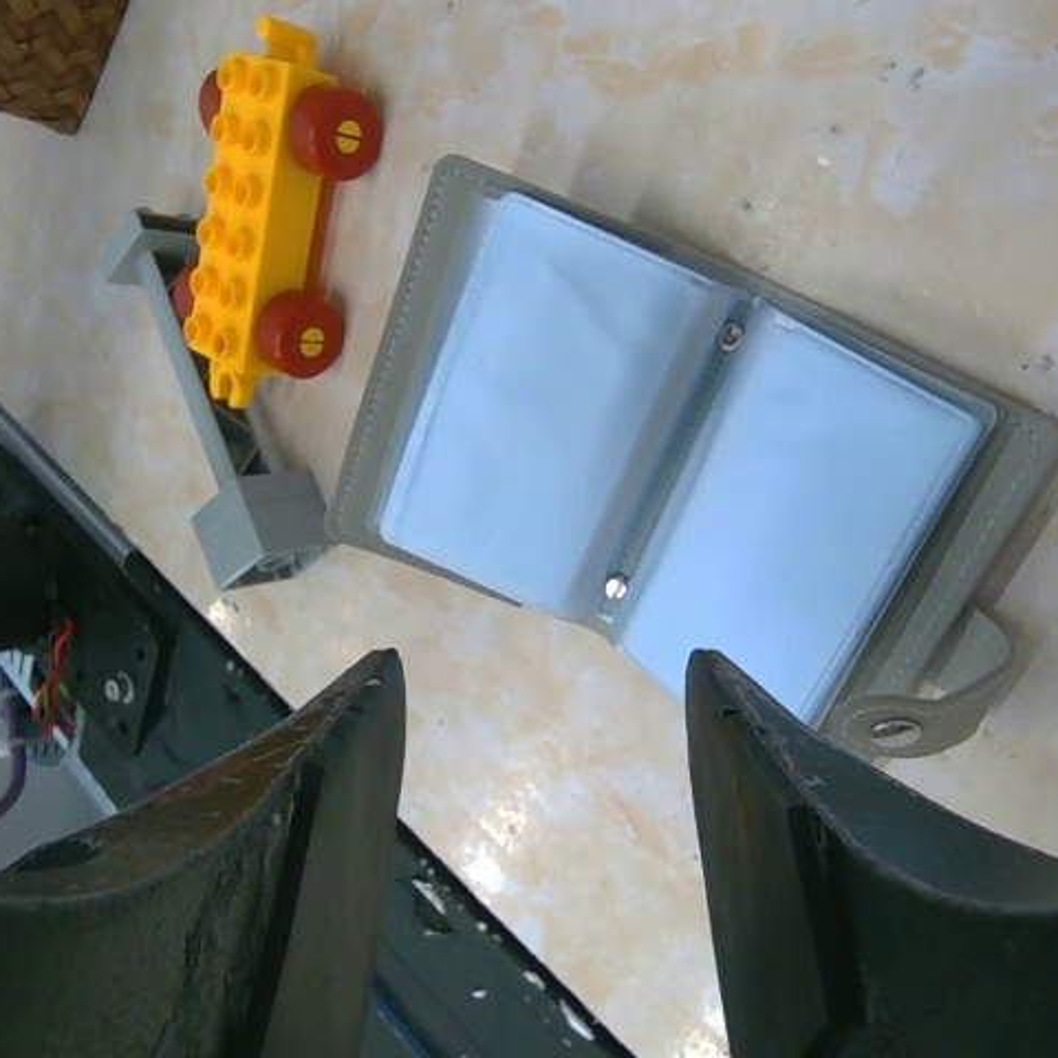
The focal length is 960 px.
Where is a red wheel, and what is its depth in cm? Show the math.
Position in the image: (333, 122)
Endpoints: (292, 114), (380, 149)
Apparent span = √((380 − 292)² + (149 − 114)²) = 95 px
Real span ≈ 2.8 cm
Depth = focal length × real span ÷ apparent span = 960 × 2.8 ÷ 95 = 28.3 cm
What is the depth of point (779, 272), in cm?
22.6
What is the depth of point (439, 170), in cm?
22.2
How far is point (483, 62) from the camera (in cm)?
27.1
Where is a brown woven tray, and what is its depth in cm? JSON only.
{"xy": [3, 56], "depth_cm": 35.2}
